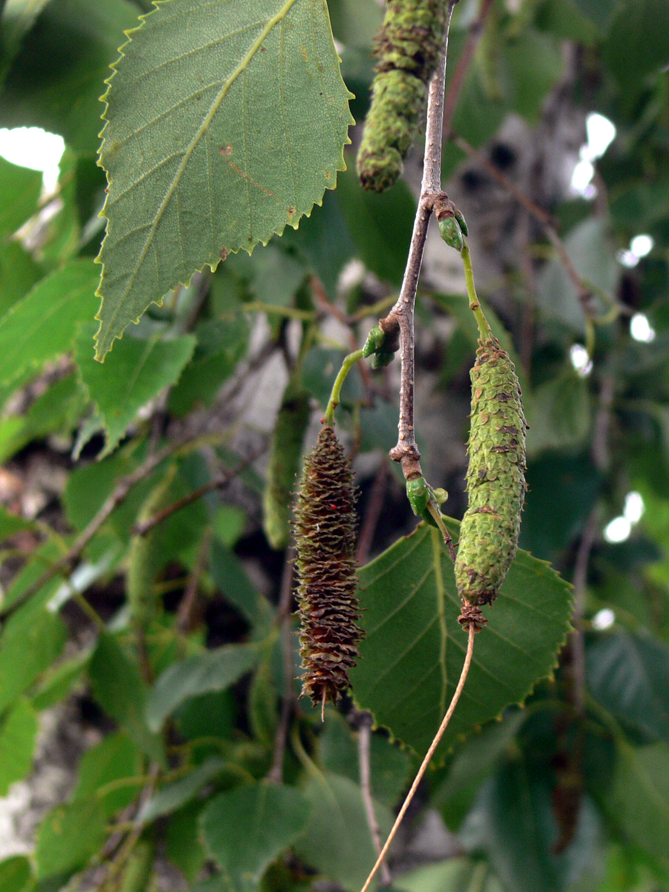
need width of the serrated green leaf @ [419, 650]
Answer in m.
0.027 meters
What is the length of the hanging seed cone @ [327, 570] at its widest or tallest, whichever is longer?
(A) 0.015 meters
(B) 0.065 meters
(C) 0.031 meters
C
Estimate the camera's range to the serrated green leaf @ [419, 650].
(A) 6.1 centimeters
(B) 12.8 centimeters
B
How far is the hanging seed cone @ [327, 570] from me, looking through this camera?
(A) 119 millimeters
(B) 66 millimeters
A
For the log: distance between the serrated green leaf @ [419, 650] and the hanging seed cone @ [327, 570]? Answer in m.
0.018 meters
